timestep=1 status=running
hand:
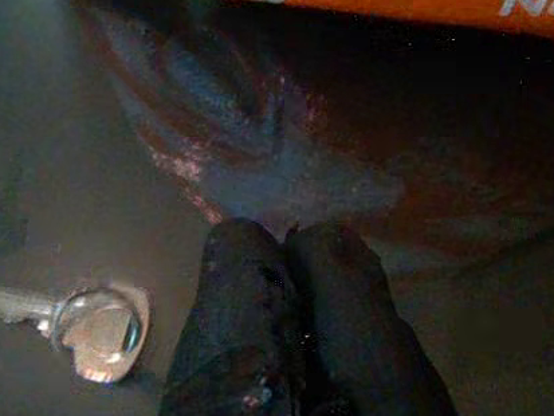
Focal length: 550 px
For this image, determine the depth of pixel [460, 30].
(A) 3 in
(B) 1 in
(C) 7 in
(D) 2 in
(C) 7 in
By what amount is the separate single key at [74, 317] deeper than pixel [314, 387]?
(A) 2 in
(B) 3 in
(B) 3 in
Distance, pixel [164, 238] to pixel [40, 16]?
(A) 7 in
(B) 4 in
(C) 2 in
(B) 4 in
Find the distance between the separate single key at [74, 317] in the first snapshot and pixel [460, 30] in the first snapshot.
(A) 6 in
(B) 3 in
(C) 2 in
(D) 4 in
(A) 6 in
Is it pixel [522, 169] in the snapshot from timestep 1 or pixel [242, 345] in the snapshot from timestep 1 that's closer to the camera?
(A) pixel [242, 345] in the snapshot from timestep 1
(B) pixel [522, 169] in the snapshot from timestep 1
(A) pixel [242, 345] in the snapshot from timestep 1
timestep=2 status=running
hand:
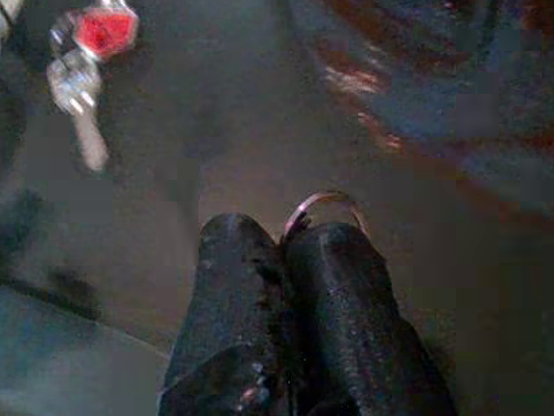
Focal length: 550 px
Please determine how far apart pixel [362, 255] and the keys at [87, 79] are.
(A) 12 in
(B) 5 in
(B) 5 in
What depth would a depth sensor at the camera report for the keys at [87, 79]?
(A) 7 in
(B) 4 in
(A) 7 in
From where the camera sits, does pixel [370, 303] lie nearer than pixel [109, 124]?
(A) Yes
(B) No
(A) Yes
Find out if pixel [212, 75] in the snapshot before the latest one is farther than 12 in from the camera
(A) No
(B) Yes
(A) No
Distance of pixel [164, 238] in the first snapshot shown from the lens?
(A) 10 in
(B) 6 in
(B) 6 in
